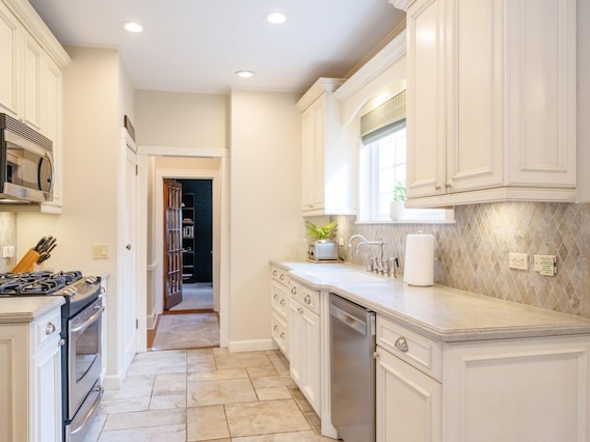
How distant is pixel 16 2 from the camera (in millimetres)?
2362

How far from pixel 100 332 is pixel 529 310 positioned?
2.63 m

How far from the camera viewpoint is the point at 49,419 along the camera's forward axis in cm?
207

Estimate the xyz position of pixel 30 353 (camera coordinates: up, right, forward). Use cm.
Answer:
(-57, -115, 188)

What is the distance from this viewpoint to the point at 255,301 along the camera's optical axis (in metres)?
4.52

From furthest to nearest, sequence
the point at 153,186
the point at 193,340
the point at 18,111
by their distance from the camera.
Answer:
the point at 153,186
the point at 193,340
the point at 18,111

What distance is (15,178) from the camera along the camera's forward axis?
2.33m

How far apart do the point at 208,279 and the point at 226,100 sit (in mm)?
6356

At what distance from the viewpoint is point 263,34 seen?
10.6ft

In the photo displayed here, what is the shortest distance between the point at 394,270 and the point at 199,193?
7866mm

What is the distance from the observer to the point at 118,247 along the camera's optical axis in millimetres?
3393

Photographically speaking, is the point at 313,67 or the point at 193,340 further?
the point at 193,340

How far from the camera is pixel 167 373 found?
3.80 m

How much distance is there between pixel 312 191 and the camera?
425 cm

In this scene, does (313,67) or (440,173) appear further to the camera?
(313,67)

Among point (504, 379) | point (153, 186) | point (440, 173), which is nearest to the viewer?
point (504, 379)

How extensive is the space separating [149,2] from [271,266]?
262 centimetres

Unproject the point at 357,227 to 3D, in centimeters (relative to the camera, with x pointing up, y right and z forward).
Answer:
(-6, 56, 390)

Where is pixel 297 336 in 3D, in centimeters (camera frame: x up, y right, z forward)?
(-86, 2, 322)

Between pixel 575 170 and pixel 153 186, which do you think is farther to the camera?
pixel 153 186

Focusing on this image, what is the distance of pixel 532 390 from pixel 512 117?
1.01 metres

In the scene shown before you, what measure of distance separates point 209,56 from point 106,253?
182cm

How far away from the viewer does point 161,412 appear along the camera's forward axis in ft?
9.88
